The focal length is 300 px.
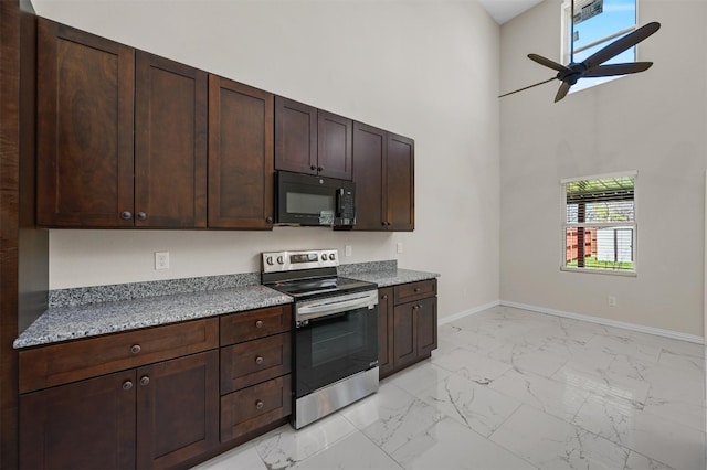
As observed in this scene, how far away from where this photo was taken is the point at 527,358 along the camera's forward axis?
3229mm

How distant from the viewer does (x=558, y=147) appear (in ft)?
15.9

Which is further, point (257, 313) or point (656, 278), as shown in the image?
point (656, 278)

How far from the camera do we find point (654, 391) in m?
2.57

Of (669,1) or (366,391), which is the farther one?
(669,1)

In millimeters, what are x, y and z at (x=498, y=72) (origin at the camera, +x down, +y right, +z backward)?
(-3028, 2700, -5539)

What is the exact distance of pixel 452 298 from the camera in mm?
4531

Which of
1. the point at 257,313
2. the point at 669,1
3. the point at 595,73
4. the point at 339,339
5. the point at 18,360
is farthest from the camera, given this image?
the point at 669,1

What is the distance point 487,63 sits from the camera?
5262 millimetres

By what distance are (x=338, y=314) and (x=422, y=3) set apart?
431 cm

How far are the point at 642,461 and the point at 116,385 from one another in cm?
295

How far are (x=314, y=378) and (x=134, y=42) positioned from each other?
2.64 meters

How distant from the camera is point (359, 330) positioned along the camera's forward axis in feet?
7.95

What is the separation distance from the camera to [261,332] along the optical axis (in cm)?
190

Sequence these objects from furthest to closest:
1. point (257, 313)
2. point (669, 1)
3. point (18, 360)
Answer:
1. point (669, 1)
2. point (257, 313)
3. point (18, 360)

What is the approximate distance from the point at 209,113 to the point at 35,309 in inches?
56.2

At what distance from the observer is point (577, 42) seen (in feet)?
15.6

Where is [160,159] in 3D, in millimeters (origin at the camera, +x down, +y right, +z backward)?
(-456, -1163, -1798)

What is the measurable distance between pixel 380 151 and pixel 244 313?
2.03 metres

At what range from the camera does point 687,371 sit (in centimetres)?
293

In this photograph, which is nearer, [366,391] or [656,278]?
[366,391]

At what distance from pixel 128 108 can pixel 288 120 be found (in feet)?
3.36

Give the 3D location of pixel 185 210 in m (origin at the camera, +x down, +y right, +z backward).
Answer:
(-0.16, -1.07, -1.89)
